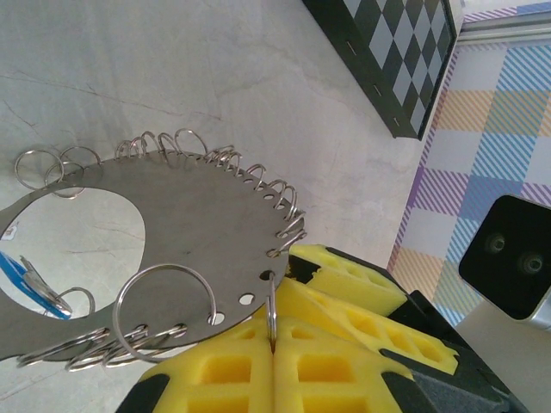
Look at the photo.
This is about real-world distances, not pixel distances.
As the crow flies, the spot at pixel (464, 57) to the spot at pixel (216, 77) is 68cm.
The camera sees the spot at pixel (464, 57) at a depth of 71cm.
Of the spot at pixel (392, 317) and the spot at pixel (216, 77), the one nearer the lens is the spot at pixel (392, 317).
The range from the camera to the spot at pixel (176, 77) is 24cm.
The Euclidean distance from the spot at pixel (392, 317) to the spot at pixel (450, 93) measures 73cm.
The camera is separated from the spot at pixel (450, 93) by 72cm.
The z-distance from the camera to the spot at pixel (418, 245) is 69cm.
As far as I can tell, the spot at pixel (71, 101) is 19cm from the camera.
